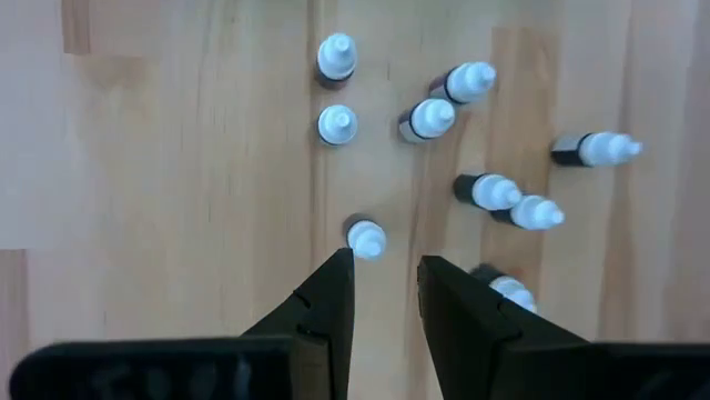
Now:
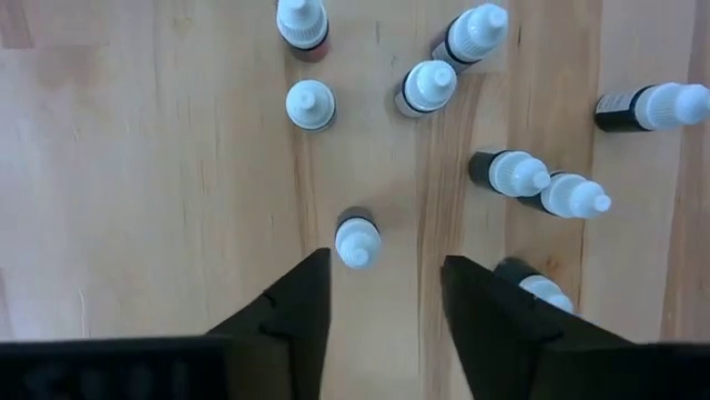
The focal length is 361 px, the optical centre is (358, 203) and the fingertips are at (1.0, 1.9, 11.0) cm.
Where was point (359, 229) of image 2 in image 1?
[371, 227]
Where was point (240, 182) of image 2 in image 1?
[262, 186]
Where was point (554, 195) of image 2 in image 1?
[522, 209]
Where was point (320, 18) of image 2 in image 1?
[353, 58]
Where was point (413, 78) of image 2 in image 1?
[421, 111]
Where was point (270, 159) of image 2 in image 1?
[290, 167]
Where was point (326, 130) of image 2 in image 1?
[341, 147]
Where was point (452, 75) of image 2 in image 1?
[452, 111]
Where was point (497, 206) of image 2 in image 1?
[475, 218]
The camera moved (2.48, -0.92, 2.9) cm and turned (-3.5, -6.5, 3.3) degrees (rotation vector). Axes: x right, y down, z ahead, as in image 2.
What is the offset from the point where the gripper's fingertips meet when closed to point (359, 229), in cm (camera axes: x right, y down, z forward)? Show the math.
Match in image 1: (371, 227)
Lens distortion: small
With the camera's turn undone = (371, 227) rotated by (3.5, 6.5, -3.3) degrees = (413, 203)
Parallax in x = 413 - 359 = 54 px
Pixels from centre = 413 - 358 = 55 px
Depth = (focal length * move right - pixels from centre * move ahead) / parallax = (361 * 2.48 - 55 * 2.9) / 54 = (895.28 - 159.5) / 54 = 735.78 / 54 = 13.6 cm
Right of the camera = (x - centre x) * depth / focal length = (359 - 358) * 13.6 / 361 = 0.0 cm
Down from the camera = (y - centre y) * depth / focal length = (229 - 203) * 13.6 / 361 = 1.0 cm
From the fingertips = (right, down, depth) - fingertips = (0.0, 1.0, 13.6) - (1.0, 1.9, 11.0) = (-1.0, -0.9, 2.6) cm
Between the fingers? no
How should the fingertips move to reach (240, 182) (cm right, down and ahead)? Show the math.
Match in image 1: (262, 186)
Lens distortion: small
With the camera's turn undone = (262, 186) rotated by (3.5, 6.5, -3.3) degrees = (303, 169)
Parallax in x = 303 - 240 = 63 px
Pixels from centre = 303 - 358 = -55 px
Depth = (focal length * move right - pixels from centre * move ahead) / parallax = (361 * 2.48 - (-55) * 2.9) / 63 = (895.28 - (-159.5)) / 63 = 1054.78 / 63 = 16.7 cm
Right of the camera = (x - centre x) * depth / focal length = (240 - 358) * 16.7 / 361 = -5.5 cm
Down from the camera = (y - centre y) * depth / focal length = (182 - 203) * 16.7 / 361 = -1.0 cm
From the fingertips = (right, down, depth) - fingertips = (-5.5, -1.0, 16.7) - (1.0, 1.9, 11.0) = (-6.5, -2.9, 5.7) cm
Between the fingers? no
